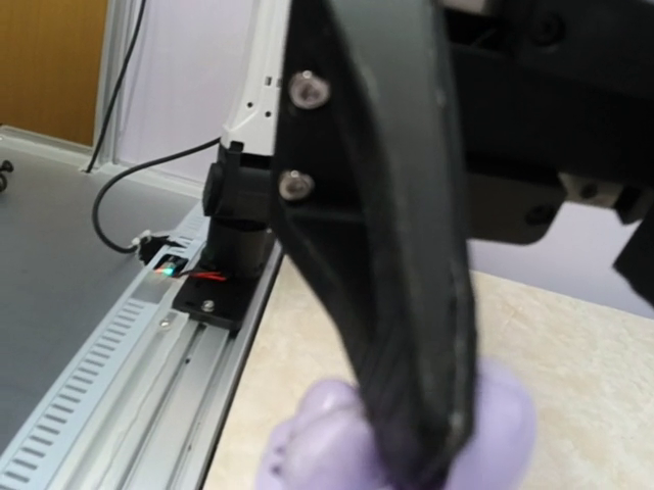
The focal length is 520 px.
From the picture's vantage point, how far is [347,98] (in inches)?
2.58

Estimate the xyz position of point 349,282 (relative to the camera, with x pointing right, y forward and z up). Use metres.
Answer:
(0.004, 0.082, -0.006)

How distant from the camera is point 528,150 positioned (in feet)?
0.368

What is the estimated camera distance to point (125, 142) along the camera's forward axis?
74.7cm

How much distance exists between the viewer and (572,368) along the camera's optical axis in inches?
22.10

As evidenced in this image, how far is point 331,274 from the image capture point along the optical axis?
3.36 inches

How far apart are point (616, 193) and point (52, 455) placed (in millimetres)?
351

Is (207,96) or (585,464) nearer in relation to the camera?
(585,464)

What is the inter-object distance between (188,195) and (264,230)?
232 mm

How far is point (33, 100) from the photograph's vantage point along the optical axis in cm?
110.0

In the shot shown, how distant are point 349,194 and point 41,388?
0.355 metres

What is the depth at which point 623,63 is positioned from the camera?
92mm

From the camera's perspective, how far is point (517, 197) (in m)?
0.115

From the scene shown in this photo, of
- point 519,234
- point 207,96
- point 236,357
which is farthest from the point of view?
point 207,96

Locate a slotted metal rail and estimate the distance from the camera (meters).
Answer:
[123,378], 0.389 meters

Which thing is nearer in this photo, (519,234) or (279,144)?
(279,144)

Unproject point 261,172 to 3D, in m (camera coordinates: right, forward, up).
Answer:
(-0.055, 0.469, 0.067)

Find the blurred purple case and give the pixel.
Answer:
(327, 439)

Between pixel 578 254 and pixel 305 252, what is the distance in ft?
2.535
